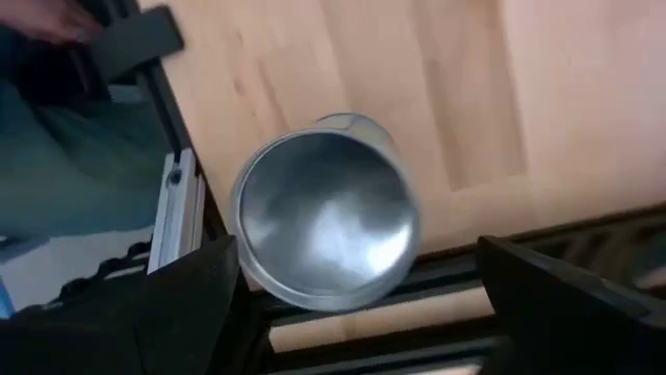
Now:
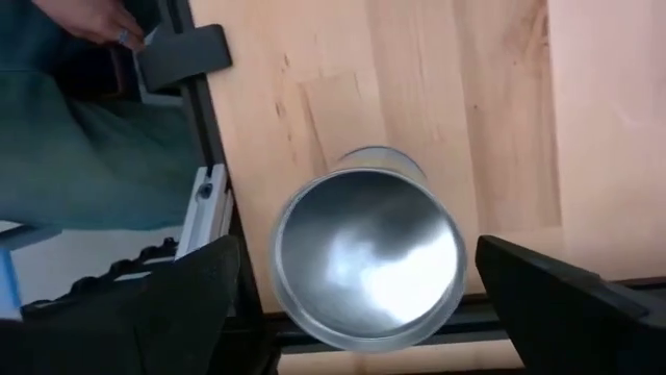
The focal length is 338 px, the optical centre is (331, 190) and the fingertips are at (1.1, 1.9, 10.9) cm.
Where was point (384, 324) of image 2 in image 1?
[352, 283]
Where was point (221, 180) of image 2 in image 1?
[190, 165]
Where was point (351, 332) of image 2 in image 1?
[323, 293]
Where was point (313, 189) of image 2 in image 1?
[269, 153]
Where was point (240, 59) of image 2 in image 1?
[192, 40]
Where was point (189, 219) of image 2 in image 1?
[162, 208]
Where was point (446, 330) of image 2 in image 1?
[425, 285]
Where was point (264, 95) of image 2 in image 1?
[222, 74]
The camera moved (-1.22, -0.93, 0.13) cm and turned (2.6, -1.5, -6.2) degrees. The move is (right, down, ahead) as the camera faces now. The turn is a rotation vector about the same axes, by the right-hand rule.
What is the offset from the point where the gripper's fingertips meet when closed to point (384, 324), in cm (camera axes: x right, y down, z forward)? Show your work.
In image 1: (352, 283)
Lens distortion: small
Corrected for the turn = (352, 283) rotated by (-2.6, 1.5, 6.2) degrees = (350, 302)
Disparity in x = 350 - 384 = -34 px
Pixels from centre = 350 - 331 = 19 px
Depth = (focal length * move right - pixels from centre * move ahead) / disparity = (338 * (-1.22) - 19 * 0.13) / (-34) = (-412.36 - 2.47) / (-34) = -414.83 / (-34) = 12.2 cm
Right of the camera = (x - centre x) * depth / focal length = (384 - 331) * 12.2 / 338 = 1.9 cm
Down from the camera = (y - centre y) * depth / focal length = (324 - 190) * 12.2 / 338 = 4.8 cm
Offset = (right, down, depth) - fingertips = (1.9, 4.8, 12.2) - (1.1, 1.9, 10.9) = (0.8, 2.9, 1.3) cm
If I closed now, would that point be between the fingertips? no
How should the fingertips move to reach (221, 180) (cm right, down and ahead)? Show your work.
In image 1: (190, 165)
Lens distortion: small
Corrected for the turn = (190, 165) rotated by (-2.6, 1.5, 6.2) degrees = (203, 166)
Disparity in x = 203 - 221 = -18 px
Pixels from centre = 203 - 331 = -128 px
Depth = (focal length * move right - pixels from centre * move ahead) / disparity = (338 * (-1.22) - (-128) * 0.13) / (-18) = (-412.36 - (-16.64)) / (-18) = -395.72 / (-18) = 22.0 cm
Right of the camera = (x - centre x) * depth / focal length = (221 - 331) * 22.0 / 338 = -7.2 cm
Down from the camera = (y - centre y) * depth / focal length = (180 - 190) * 22.0 / 338 = -0.7 cm
Offset = (right, down, depth) - fingertips = (-7.2, -0.7, 22.0) - (1.1, 1.9, 10.9) = (-8.3, -2.6, 11.1) cm
If I closed now, would that point be between the fingertips? no
